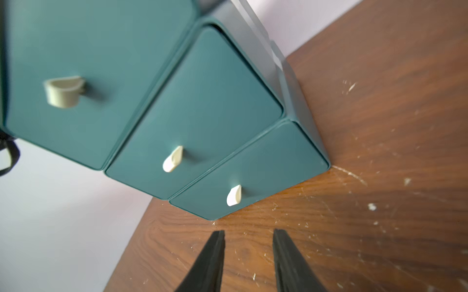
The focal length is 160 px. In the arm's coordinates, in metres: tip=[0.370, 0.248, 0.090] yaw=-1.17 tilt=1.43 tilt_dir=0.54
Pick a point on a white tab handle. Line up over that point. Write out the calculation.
White tab handle: pixel (172, 159)
Going straight down, the gripper lands at: (310, 273)
Gap right in the picture ~ -0.037 m
Gap up in the picture ~ 0.057 m
Picture right, in the arm's axes = (cos(yaw), sin(yaw)) = (cos(-1.17), sin(-1.17)) = (0.390, -0.921)
Picture up, in the arm's axes = (-sin(yaw), cos(yaw)) = (0.921, 0.390)
Move = gap right * picture right + gap up * picture up = -0.037 * (0.390, -0.921) + 0.057 * (0.921, 0.390) = (0.038, 0.056) m
Goal = tip + move = (0.370, 0.248) + (0.038, 0.056) = (0.408, 0.304) m
Length of the move = sqrt(0.038**2 + 0.056**2) = 0.068 m
Lined up to begin with (within 0.02 m)? 0.068 >= 0.02, so no
